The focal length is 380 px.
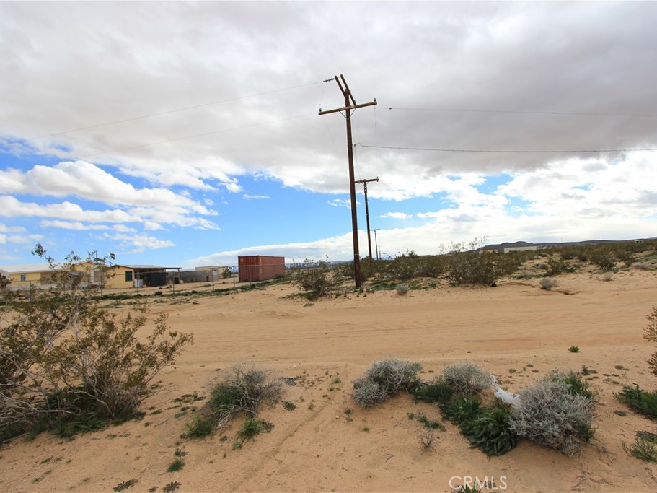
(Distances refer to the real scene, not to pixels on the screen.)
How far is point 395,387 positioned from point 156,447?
3040 mm

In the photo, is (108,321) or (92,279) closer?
(108,321)

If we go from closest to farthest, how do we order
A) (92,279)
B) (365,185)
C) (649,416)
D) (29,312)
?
(649,416) → (29,312) → (92,279) → (365,185)

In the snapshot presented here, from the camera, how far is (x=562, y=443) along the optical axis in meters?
3.58

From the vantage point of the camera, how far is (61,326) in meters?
5.27

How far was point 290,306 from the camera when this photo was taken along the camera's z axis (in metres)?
14.1

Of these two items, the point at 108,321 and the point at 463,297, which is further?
the point at 463,297

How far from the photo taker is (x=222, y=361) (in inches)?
290

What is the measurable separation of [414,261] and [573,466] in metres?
17.8

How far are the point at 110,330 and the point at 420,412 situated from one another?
425 cm

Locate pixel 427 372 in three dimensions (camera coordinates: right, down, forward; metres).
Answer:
(1.46, 1.87, 5.60)

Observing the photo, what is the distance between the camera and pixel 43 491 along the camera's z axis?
400 centimetres

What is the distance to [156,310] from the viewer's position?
15538mm

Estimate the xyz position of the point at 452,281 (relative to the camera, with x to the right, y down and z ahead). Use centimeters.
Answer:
(523, 148, 1597)

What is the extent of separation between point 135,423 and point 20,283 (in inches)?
139

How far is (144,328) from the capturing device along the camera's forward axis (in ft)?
38.7

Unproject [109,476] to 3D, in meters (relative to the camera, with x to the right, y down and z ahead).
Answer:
(-2.39, 2.52, 4.14)

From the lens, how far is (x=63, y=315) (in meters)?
5.38

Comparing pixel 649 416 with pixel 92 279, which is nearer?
pixel 649 416

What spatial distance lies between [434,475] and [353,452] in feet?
2.99

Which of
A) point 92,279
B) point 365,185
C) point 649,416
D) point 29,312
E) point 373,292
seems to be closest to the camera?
point 649,416

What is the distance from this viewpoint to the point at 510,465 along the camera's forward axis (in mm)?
3568

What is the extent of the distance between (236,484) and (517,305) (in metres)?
9.78
